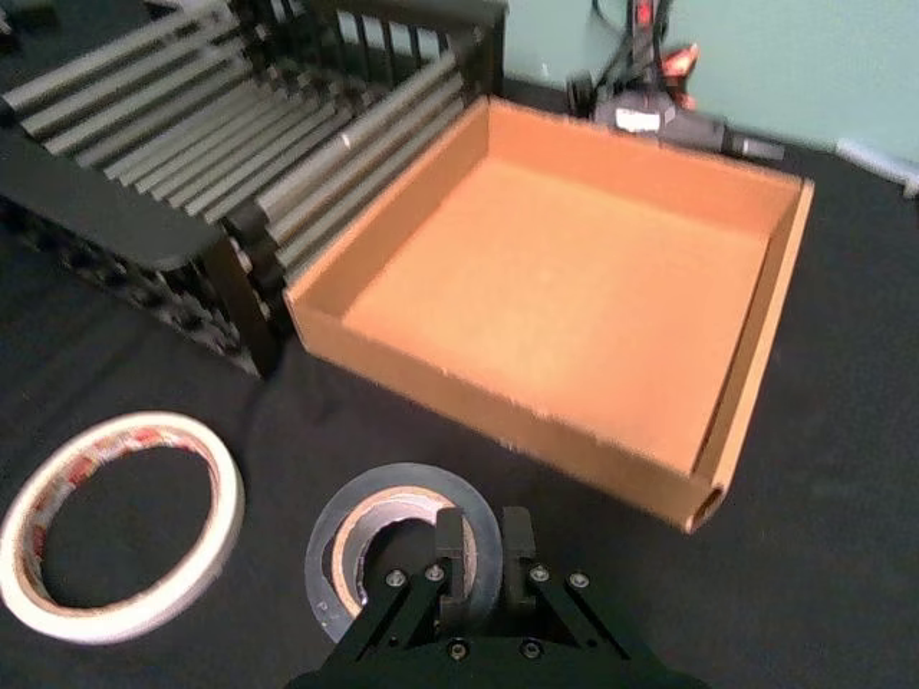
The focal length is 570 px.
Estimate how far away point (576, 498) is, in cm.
23.4
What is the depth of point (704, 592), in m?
0.210
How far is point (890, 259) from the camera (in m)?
0.316
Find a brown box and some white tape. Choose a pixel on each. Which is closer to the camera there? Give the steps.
Brown box: pixel (566, 283), depth ≈ 31.1 cm
White tape: pixel (122, 620), depth ≈ 20.1 cm
Comparison: 20.1 < 31.1
Closer to the camera: white tape
